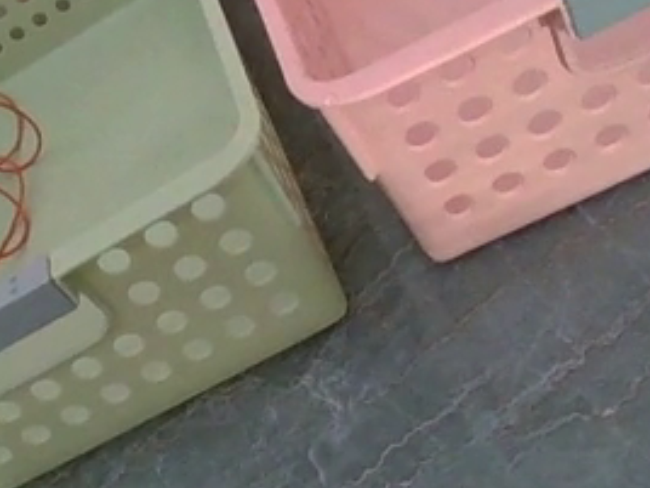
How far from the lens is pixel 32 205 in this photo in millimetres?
404

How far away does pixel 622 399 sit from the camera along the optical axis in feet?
0.813

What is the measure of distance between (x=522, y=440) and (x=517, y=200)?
0.068 m

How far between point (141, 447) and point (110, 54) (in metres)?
0.229

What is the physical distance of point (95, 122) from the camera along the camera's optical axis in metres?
0.426

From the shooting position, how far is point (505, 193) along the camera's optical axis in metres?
0.275

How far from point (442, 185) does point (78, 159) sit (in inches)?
8.04

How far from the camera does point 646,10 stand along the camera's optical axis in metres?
0.238

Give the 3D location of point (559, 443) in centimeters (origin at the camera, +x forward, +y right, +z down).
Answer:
(24.7, 5.6, 4.9)

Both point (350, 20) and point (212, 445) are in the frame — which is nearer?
point (212, 445)

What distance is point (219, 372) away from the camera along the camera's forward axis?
0.294m

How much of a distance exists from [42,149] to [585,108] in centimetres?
26.4

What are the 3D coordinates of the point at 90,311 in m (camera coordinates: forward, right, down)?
(0.252, -0.063, 0.018)

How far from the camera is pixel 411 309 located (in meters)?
0.292

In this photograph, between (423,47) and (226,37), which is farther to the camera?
(226,37)

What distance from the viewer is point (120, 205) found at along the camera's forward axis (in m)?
0.378

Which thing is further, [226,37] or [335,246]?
[335,246]

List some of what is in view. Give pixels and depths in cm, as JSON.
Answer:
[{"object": "pink basket", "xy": [605, 105], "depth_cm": 25.9}]
